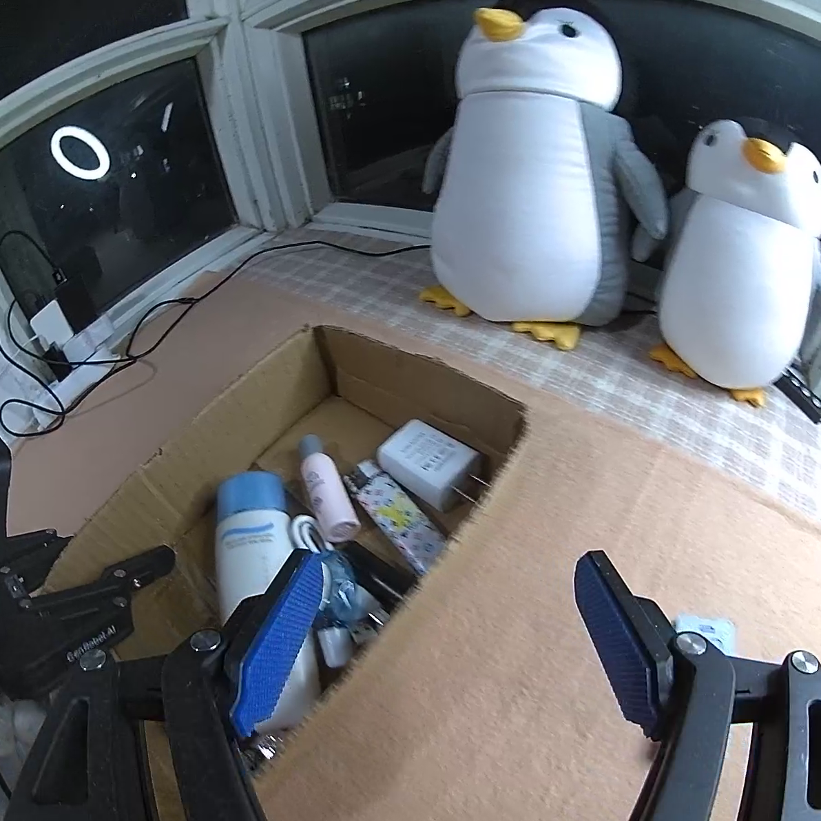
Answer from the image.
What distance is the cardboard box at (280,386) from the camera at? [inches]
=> 10.5in
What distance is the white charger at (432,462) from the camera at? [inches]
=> 9.0in
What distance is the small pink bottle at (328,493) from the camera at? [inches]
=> 8.8in
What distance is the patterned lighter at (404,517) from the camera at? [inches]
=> 8.7in
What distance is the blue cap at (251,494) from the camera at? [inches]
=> 8.7in
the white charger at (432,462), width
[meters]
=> 0.038m
